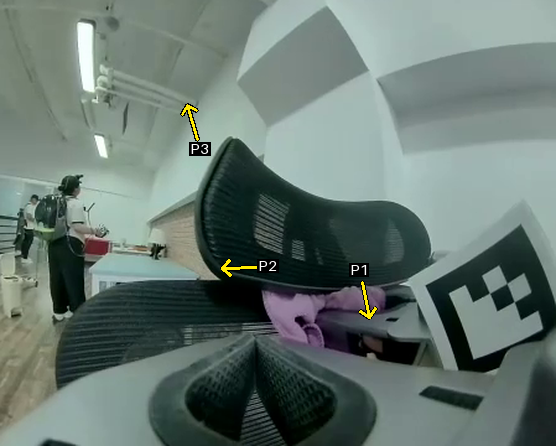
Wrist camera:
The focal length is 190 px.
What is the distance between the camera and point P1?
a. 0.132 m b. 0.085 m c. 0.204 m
a.

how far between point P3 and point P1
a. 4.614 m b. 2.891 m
b.

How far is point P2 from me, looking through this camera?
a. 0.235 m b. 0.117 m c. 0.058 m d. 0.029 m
b.

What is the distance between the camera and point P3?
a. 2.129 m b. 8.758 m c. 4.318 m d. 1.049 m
a.

